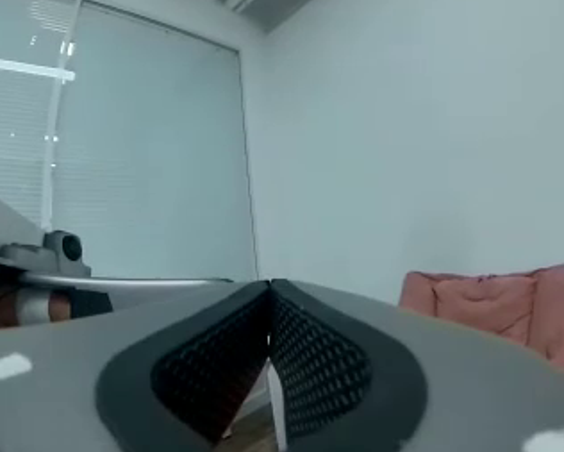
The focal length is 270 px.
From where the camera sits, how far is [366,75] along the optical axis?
1340mm

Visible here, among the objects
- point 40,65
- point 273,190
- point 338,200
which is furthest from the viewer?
point 273,190

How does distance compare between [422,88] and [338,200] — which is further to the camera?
[338,200]

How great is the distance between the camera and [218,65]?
1568 millimetres

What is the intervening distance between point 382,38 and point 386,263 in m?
1.26

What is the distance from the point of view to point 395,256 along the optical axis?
140.8cm

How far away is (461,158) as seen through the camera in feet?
3.58

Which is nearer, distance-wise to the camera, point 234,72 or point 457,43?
point 457,43

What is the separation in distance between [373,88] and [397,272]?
1014 millimetres

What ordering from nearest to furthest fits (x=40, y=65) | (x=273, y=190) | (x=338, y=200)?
1. (x=40, y=65)
2. (x=338, y=200)
3. (x=273, y=190)

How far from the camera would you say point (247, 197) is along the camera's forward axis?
1.74 metres

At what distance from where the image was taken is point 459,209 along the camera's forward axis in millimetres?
1139

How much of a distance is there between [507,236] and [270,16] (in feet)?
7.42

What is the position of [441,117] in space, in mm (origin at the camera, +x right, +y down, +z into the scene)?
(778, -484, 1112)

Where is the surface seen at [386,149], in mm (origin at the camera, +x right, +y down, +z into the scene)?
(565, -391, 1351)

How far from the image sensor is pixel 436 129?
1145 mm

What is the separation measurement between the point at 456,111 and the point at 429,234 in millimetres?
604

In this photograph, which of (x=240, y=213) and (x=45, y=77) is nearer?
(x=45, y=77)

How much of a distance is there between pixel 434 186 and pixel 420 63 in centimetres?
63.3

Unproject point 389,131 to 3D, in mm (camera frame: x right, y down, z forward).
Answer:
(583, -481, 1315)

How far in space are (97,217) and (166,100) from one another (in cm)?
74.4

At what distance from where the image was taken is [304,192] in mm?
1809

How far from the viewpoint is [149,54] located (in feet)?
4.08
